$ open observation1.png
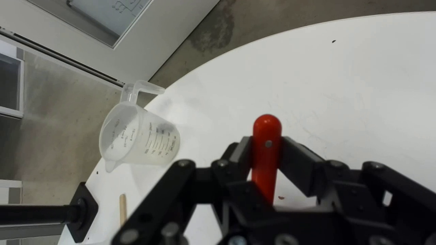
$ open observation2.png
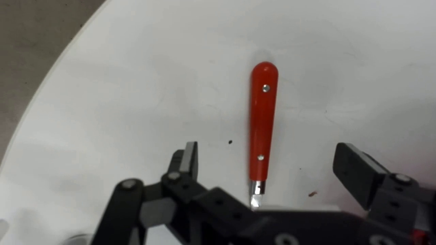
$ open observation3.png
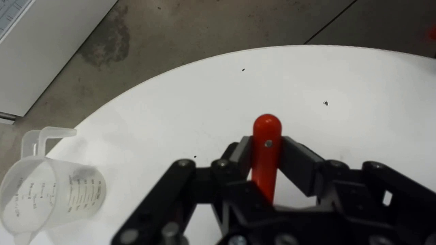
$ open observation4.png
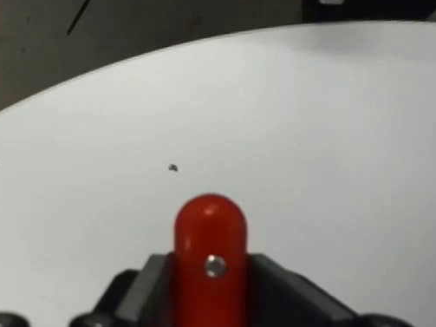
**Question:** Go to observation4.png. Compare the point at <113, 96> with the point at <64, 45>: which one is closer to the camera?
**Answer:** The point at <113, 96>.

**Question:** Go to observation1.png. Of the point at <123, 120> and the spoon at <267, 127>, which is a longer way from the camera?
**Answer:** The point at <123, 120>.

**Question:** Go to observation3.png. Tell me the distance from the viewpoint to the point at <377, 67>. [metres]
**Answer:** 0.272 metres.

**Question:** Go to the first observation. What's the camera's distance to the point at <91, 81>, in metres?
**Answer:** 2.179 metres.

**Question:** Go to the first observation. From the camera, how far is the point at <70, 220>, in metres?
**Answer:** 0.455 metres.

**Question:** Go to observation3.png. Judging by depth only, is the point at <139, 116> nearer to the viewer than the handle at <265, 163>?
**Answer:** No.

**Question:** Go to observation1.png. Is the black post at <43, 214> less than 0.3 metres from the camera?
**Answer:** No.

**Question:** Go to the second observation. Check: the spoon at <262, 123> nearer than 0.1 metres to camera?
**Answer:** No.

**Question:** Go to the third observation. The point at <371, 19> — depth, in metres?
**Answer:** 0.994 metres.

